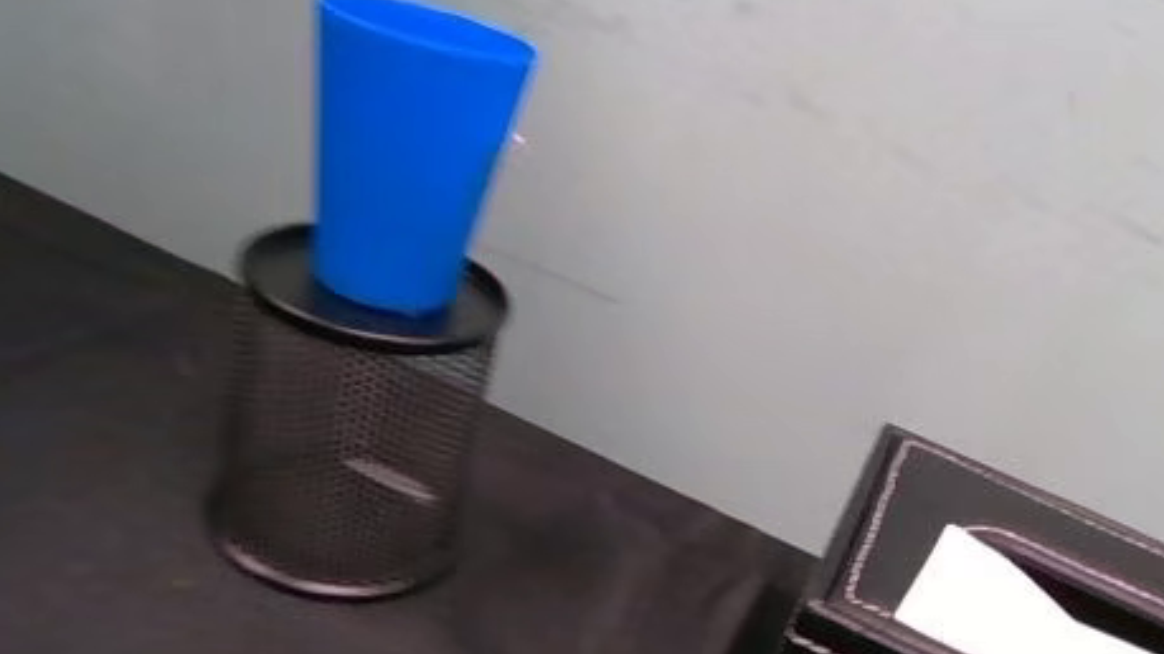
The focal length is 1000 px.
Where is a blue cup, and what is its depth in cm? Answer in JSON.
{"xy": [419, 84], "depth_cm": 26.4}
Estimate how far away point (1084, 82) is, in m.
0.609
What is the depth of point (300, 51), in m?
0.776
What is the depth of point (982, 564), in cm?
27.5
